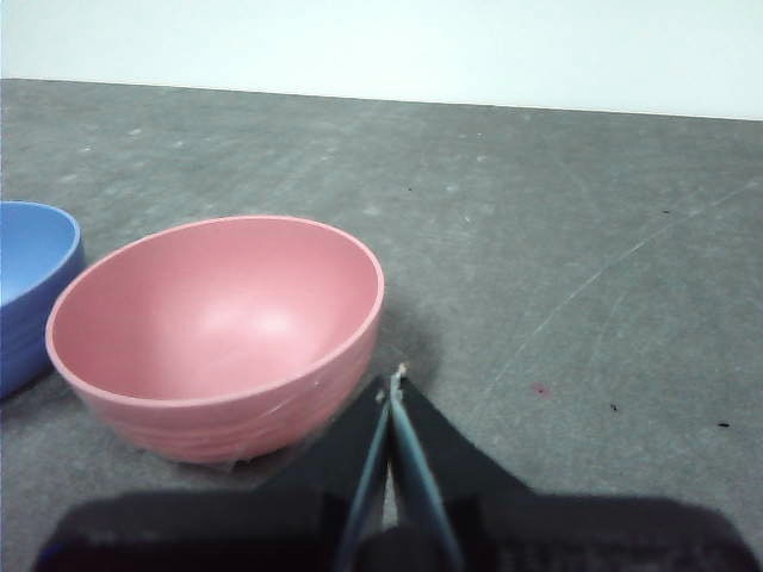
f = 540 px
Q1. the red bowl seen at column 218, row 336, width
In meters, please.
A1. Somewhere near 0.130 m.

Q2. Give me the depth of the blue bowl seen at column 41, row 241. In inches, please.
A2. It's 13.2 in away.

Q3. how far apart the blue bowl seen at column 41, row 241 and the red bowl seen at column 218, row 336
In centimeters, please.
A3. About 13.3 cm.

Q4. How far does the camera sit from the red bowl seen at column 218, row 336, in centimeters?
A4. Around 31.3 cm.

